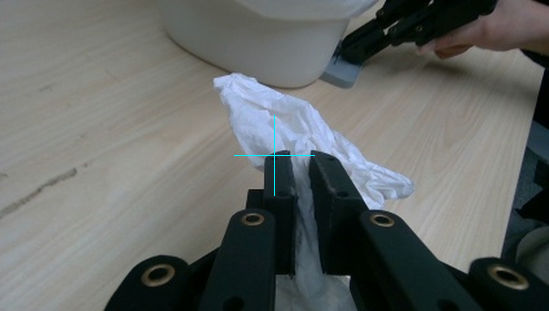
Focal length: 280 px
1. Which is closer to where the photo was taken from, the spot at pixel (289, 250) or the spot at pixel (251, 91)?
The spot at pixel (289, 250) is nearer the lens.
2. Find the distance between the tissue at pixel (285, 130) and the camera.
The tissue at pixel (285, 130) sits about 4.9 inches away.
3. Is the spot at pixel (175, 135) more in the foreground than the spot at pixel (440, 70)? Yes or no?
yes
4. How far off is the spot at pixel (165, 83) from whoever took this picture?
That's 9.6 inches.
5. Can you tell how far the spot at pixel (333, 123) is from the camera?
10.1 inches, roughly.
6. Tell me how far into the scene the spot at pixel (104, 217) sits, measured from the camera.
The spot at pixel (104, 217) sits about 6.8 inches away.
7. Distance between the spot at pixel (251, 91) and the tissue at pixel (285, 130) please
Looks like 1.0 inches.
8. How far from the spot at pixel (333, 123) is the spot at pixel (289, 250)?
Looks like 7.5 inches.
